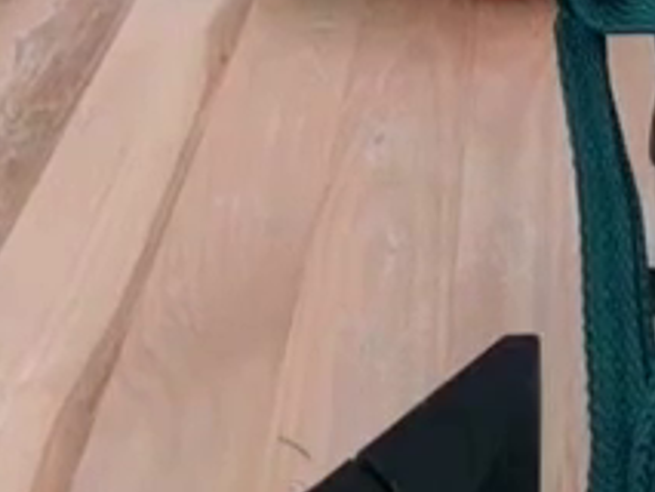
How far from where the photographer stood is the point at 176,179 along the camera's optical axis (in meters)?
0.355

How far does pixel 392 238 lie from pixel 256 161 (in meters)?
0.060

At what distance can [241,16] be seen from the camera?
422 millimetres

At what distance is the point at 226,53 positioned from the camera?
15.88 inches

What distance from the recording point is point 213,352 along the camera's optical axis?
302mm

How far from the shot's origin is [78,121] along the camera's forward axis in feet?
1.245

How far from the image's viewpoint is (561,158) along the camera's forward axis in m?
0.349

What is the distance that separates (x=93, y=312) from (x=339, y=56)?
5.63 inches

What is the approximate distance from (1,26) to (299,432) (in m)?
0.229

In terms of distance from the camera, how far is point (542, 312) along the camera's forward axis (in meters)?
0.301

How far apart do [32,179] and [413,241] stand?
129 millimetres

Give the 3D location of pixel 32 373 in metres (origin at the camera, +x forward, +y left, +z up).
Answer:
(0.303, 0.078, -0.035)

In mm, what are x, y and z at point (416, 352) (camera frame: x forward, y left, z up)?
(295, -27, -31)

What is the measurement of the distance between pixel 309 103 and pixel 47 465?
0.159 m

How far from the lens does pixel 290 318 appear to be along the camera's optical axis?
30.9 centimetres

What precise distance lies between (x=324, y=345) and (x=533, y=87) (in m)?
0.144

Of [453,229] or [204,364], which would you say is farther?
[453,229]

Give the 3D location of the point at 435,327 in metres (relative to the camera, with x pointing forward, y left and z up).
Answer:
(0.301, -0.033, -0.024)

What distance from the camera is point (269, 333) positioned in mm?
305
